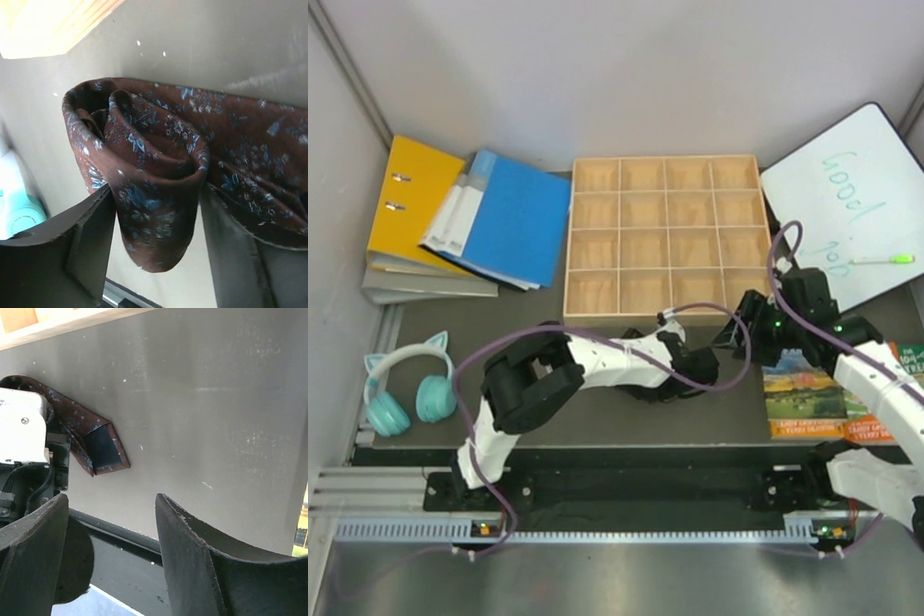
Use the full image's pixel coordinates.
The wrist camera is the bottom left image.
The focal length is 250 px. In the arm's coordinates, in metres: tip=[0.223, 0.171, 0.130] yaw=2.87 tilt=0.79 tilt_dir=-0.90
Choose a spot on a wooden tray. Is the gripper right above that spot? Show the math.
Wooden tray: at (41, 330)
Where the gripper would land: (193, 443)
Error right in the image: about -0.139 m
Error up in the image: about 0.094 m
Image right, in the arm's axes = (cos(yaw), sin(yaw)) = (cos(2.87), sin(2.87)) = (-0.963, 0.268)
Image up, in the arm's axes = (-sin(yaw), cos(yaw)) = (-0.268, -0.963)
Move = error right * image right + error up * image up = -0.139 * (-0.963, 0.268) + 0.094 * (-0.268, -0.963) = (0.109, -0.128) m
Target = tip + move = (0.223, 0.171) + (0.109, -0.128) = (0.332, 0.043) m
Distance to move = sqrt(0.109^2 + (-0.128)^2) = 0.168 m
Lined up (within 0.02 m)? 0.168 >= 0.02, so no
